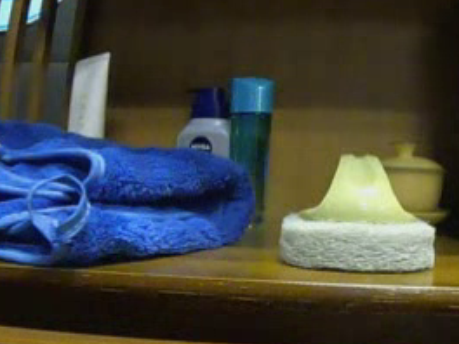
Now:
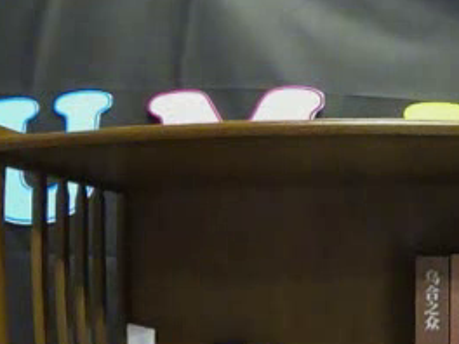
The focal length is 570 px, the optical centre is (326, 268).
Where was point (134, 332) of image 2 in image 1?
[83, 66]
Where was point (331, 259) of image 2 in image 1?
[350, 2]
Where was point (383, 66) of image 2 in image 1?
out of view
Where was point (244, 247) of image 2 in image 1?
out of view
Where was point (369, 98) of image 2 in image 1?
out of view
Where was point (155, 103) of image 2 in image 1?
out of view
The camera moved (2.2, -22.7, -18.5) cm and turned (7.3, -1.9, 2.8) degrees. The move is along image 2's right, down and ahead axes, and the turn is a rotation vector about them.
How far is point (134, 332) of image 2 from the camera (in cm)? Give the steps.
In image 1: (83, 66)
Lens distortion: too large to triangulate
Estimated depth ≈ 66.0 cm
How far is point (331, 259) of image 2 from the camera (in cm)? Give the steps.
In image 1: (350, 2)
Lens distortion: too large to triangulate
Estimated depth ≈ 73.1 cm
